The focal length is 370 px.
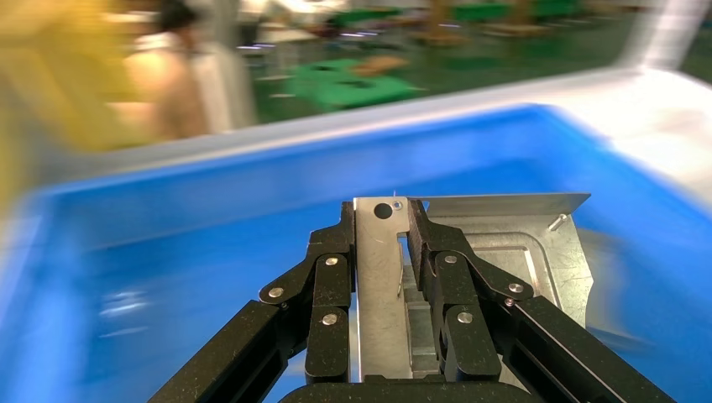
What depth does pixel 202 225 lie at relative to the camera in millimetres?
384

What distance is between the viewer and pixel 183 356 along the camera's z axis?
0.28 metres

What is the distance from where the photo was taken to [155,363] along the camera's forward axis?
0.27m
